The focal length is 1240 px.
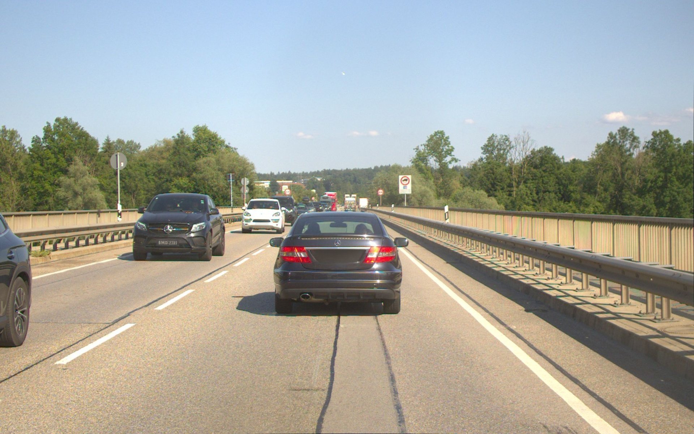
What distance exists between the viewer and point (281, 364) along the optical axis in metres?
11.9

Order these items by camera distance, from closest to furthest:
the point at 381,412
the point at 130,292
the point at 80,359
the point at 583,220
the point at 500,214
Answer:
the point at 381,412 → the point at 80,359 → the point at 130,292 → the point at 583,220 → the point at 500,214

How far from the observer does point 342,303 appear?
1543 centimetres

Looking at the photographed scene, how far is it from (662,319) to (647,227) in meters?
5.87

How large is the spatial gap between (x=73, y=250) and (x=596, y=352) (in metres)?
22.0

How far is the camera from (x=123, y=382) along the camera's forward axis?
10480 millimetres

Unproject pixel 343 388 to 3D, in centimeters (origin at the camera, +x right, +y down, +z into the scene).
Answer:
(-1, 145, 1031)

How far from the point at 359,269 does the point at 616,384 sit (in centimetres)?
529

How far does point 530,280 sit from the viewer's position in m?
21.8

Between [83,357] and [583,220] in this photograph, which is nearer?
[83,357]

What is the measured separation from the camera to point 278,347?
13117 mm

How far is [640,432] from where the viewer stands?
8358 mm

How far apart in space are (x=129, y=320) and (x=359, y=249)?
318 cm

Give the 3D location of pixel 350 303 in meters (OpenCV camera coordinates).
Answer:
(0.07, 1.13, 15.44)

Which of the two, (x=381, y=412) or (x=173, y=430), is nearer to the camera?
(x=173, y=430)

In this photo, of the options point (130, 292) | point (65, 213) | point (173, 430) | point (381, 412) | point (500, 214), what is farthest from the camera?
point (500, 214)

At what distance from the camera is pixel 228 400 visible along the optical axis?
9.53 meters

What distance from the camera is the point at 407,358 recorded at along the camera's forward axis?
480 inches

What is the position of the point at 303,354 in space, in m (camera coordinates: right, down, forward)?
(-0.42, 1.42, 12.44)

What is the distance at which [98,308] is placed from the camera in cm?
1758

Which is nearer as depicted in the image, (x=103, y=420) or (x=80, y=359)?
(x=103, y=420)

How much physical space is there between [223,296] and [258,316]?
3443 mm

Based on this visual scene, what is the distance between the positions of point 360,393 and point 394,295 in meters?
5.31
